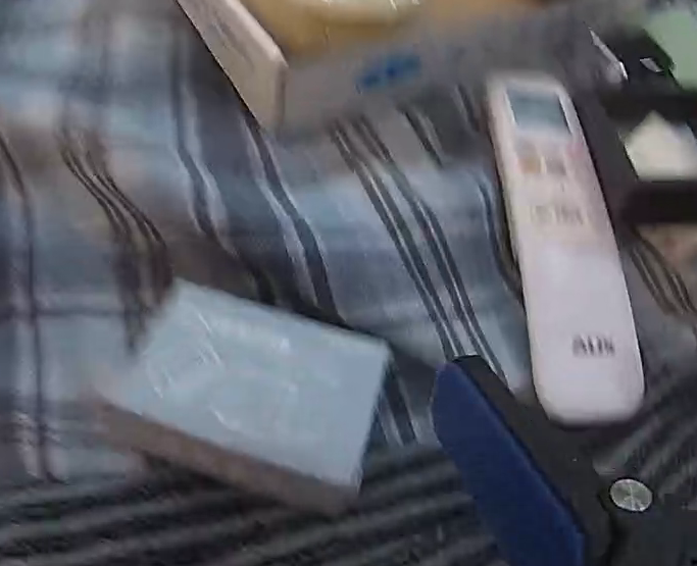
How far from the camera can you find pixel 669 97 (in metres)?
0.242

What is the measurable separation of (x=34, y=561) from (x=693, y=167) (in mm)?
263

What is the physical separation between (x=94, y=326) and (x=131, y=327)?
1.1 centimetres

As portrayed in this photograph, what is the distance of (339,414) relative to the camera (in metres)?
0.158

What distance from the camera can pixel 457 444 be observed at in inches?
4.21

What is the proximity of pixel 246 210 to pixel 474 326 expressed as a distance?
82 millimetres

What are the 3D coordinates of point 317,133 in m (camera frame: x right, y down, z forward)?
(-0.011, -0.055, 0.229)

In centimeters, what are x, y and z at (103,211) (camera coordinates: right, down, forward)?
(-8.1, -2.3, 19.6)

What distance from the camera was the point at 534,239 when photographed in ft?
0.680

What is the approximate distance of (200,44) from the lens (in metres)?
0.247

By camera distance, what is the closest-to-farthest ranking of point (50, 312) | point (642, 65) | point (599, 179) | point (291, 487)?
point (291, 487), point (50, 312), point (599, 179), point (642, 65)

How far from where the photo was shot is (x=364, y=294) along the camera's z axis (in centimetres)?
19.0

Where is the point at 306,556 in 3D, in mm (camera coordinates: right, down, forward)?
(-7, 68, 147)

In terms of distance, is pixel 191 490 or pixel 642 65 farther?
pixel 642 65

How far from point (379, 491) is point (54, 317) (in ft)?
0.357

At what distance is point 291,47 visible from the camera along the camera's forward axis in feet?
0.708

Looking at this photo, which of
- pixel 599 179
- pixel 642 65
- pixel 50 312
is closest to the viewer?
pixel 50 312

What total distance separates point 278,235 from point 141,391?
0.065 m

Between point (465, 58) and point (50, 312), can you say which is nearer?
point (50, 312)

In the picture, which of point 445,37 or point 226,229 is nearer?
point 226,229

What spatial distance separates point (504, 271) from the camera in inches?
8.41

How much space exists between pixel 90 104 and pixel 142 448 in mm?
139

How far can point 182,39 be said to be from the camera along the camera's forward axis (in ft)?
0.811
